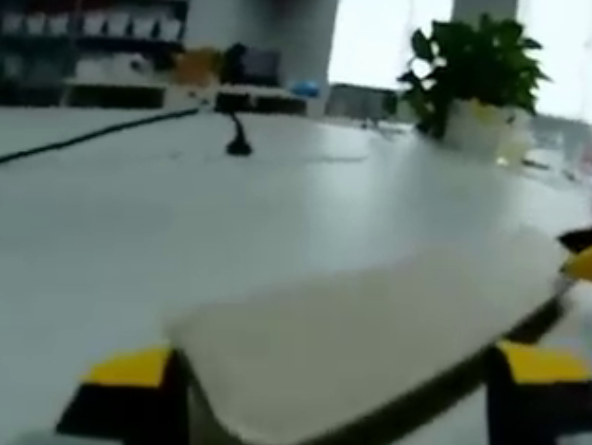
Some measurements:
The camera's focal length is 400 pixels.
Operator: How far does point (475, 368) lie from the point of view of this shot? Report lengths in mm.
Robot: 157 mm
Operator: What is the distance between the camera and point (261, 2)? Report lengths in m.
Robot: 4.752 m
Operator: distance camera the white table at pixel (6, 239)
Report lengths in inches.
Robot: 8.2 in
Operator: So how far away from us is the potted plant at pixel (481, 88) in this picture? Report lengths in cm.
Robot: 86.6 cm
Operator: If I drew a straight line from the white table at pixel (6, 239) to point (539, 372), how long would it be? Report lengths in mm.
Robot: 282 mm
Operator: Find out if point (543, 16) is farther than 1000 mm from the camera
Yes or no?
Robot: Yes
